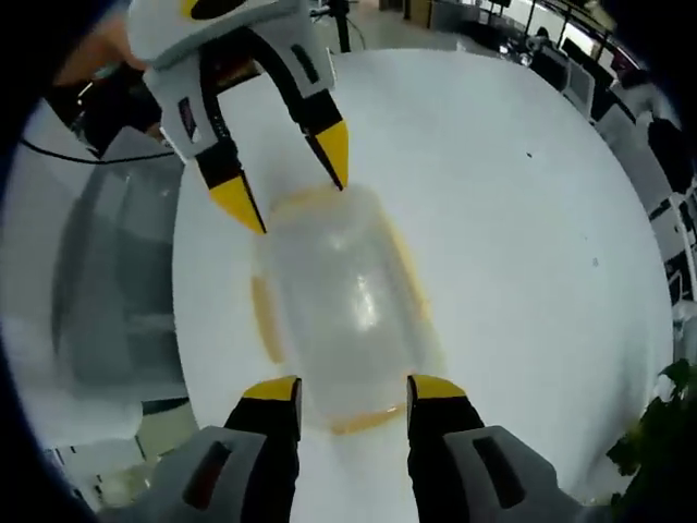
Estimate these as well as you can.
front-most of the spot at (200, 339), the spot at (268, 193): spot at (200, 339)
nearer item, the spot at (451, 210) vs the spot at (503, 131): spot at (451, 210)
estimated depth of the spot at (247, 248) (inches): 9.9
